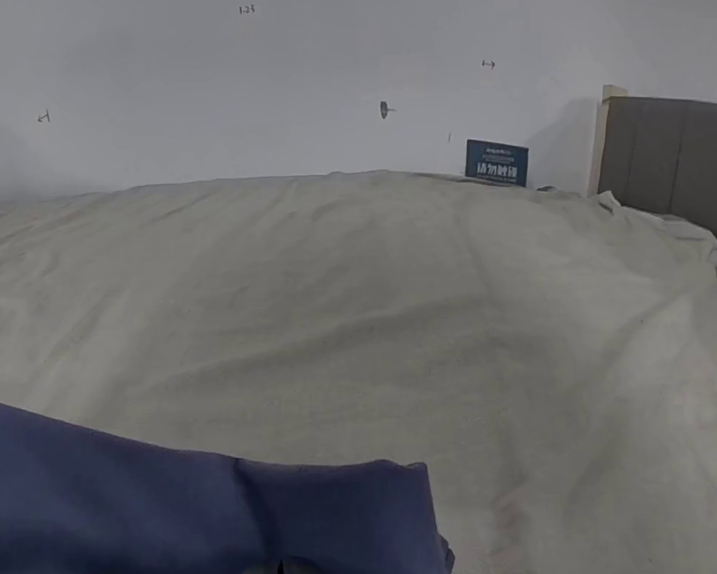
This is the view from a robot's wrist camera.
Prompt: What's the z-distance of point (x=306, y=492) from the camera?
1) 6.8 centimeters
2) 11.4 centimeters
Response: 2)

Prompt: What's the distance from my viewpoint to point (x=410, y=499)?
1) 3.4 centimeters
2) 11.4 centimeters
3) 6.2 centimeters
Response: 2)

Prompt: What is the depth value of point (x=26, y=553)?
1) 3.2 centimeters
2) 5.2 centimeters
3) 8.6 centimeters
Response: 3)

Prompt: Please report the distance between the lens and point (x=388, y=227).
1) 48.6 centimeters
2) 100.3 centimeters
Response: 1)

Prompt: Need depth of point (x=172, y=329) from the camera.
1) 41.6 centimeters
2) 24.8 centimeters
3) 69.6 centimeters
Response: 2)

Prompt: I'd like the distance from the camera to point (x=47, y=361).
1) 20.8 centimeters
2) 38.1 centimeters
3) 11.4 centimeters
Response: 1)

